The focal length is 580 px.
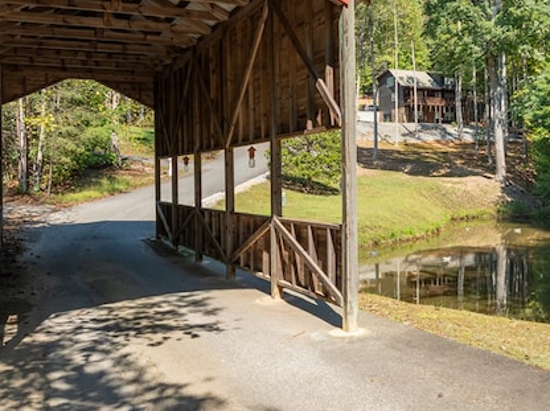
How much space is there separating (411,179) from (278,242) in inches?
905

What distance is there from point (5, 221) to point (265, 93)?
1463 cm

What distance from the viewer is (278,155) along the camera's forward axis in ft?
30.8

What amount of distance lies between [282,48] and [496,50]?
24.2m

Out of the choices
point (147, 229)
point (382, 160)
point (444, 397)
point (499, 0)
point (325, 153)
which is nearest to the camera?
point (444, 397)

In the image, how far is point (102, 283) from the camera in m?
10.7

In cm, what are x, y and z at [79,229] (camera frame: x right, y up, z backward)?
(-623, -74, -1903)

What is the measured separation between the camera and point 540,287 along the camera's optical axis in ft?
43.8

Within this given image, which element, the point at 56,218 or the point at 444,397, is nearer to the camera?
the point at 444,397

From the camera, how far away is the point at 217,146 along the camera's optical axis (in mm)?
12134

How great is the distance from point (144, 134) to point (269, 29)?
3533cm

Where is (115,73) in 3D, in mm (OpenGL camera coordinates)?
(-4543, 3795, -16664)

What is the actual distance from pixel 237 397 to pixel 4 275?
7.90m

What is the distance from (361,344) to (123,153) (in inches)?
1374

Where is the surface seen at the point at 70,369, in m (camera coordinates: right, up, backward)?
(-2.04, -1.64, -6.05)

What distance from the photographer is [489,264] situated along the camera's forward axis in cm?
1640

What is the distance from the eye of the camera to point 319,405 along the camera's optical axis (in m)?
4.94

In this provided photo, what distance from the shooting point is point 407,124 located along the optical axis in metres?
49.6

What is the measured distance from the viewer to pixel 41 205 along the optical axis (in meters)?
25.7

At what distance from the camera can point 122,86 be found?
17226mm

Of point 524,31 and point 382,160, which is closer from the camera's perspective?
point 524,31

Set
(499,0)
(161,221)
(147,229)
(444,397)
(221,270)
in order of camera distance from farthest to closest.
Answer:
(499,0) → (147,229) → (161,221) → (221,270) → (444,397)
